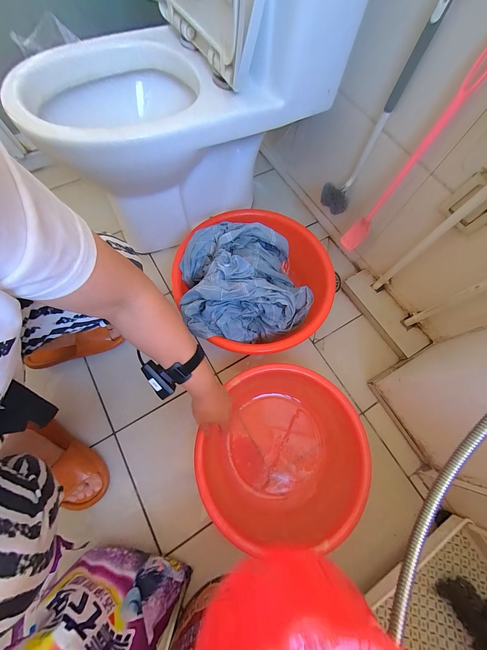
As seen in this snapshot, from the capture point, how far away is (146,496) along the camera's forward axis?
583 mm

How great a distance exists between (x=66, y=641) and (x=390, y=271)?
99.3 cm

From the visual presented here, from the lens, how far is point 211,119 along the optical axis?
0.489 metres

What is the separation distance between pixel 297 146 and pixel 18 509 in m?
1.052

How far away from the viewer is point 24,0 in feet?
1.903

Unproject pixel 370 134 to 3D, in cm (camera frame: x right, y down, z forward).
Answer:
(31.3, -46.8, 57.9)

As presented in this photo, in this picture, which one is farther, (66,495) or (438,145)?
(66,495)

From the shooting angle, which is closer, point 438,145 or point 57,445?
point 438,145

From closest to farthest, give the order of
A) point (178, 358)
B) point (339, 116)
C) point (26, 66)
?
point (178, 358), point (26, 66), point (339, 116)

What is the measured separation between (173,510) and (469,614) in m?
0.628

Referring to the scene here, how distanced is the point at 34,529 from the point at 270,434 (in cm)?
47.9

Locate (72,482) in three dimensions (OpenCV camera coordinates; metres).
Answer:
(-0.399, 0.366, 0.549)

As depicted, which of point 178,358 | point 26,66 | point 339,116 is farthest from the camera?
point 339,116

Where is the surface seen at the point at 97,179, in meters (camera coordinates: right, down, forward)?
(-0.330, -0.327, 0.530)

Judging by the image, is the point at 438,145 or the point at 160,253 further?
the point at 160,253

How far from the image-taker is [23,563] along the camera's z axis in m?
0.244

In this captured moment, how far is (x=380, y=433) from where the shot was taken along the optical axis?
2.210 ft

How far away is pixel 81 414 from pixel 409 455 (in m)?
0.889

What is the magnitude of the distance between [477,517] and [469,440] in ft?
1.415

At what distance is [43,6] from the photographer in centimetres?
60.0

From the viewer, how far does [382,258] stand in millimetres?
740

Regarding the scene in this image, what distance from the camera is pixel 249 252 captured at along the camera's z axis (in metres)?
0.578

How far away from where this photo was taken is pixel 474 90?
406 mm
